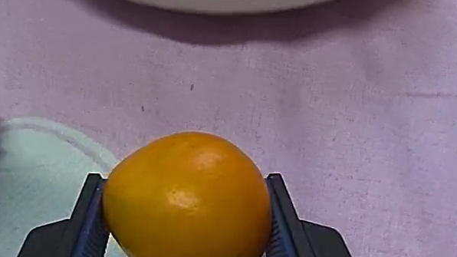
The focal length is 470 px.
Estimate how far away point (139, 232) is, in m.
0.097
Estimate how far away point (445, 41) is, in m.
0.199
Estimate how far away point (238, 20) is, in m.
0.220
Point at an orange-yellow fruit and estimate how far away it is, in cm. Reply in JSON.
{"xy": [187, 209], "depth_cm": 9.5}
